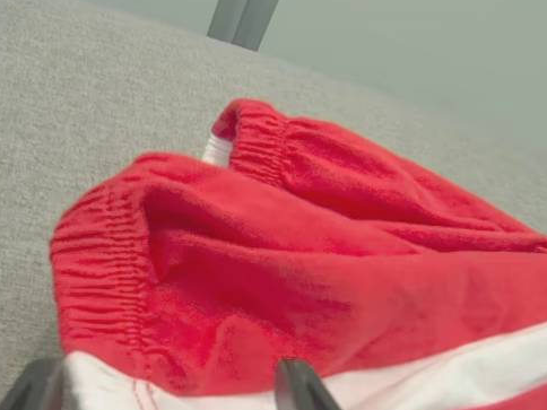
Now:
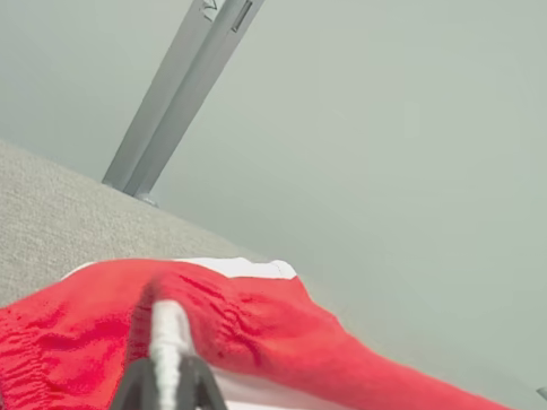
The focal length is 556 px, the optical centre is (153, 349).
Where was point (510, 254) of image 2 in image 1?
out of view
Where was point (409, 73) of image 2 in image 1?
out of view
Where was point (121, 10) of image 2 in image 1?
out of view
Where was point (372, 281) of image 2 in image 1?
[524, 128]
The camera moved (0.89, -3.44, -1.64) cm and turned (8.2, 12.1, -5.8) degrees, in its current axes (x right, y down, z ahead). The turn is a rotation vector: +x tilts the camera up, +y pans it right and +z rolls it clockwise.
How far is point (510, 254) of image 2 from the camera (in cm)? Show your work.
In image 1: out of view, so can't triangulate
Estimated depth ≈ 84.6 cm
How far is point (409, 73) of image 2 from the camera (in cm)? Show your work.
In image 1: out of view, so can't triangulate
Estimated depth ≈ 64.6 cm
